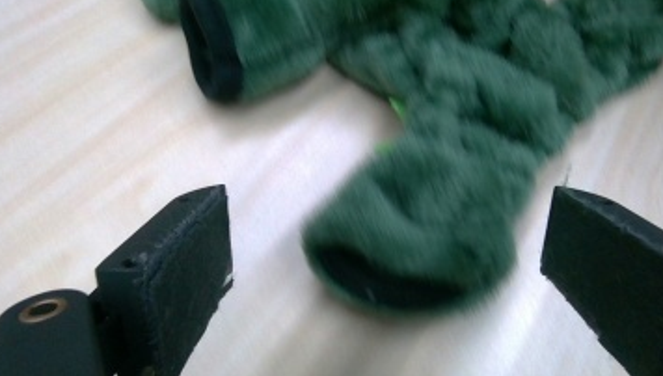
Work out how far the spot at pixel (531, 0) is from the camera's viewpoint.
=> About 17.8 cm.
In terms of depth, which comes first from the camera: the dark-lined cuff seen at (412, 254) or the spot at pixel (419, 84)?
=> The dark-lined cuff seen at (412, 254).
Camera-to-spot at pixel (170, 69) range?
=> About 19.2 cm.
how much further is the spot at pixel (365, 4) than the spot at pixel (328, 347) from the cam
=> About 2.7 cm.
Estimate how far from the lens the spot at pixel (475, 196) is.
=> About 13.4 cm.
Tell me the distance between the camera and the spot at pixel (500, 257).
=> About 12.3 cm.
